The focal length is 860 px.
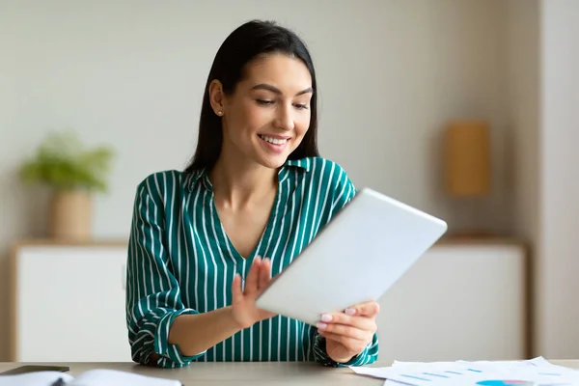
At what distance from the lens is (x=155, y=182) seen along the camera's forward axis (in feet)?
6.71

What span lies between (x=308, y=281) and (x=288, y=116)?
0.49 meters

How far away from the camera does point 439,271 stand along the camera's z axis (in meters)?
3.83

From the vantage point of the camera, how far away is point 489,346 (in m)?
3.82

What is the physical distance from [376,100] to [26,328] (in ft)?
6.43

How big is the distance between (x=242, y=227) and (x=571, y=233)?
2.11 m

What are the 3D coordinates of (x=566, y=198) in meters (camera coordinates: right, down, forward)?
(1.19, 0.02, 3.68)

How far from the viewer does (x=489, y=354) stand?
3.82 m

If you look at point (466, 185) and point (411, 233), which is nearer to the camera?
point (411, 233)

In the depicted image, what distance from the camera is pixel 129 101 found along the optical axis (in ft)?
13.8

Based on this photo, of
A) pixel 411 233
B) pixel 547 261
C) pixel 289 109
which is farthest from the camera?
pixel 547 261

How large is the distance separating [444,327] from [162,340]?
7.52ft

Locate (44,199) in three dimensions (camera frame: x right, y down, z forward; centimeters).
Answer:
(-120, 3, 421)

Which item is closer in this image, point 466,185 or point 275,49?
point 275,49

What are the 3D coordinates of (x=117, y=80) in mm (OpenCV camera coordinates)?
(-841, -549, 4211)

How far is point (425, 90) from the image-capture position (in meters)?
4.22

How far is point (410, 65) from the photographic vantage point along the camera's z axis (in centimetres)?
422

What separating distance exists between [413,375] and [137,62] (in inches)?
114

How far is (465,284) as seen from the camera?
3.82 m

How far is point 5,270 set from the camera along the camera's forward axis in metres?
4.16

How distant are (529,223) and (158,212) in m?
2.34

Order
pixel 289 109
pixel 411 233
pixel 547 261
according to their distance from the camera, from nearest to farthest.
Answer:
pixel 411 233
pixel 289 109
pixel 547 261

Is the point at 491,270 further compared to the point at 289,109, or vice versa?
the point at 491,270
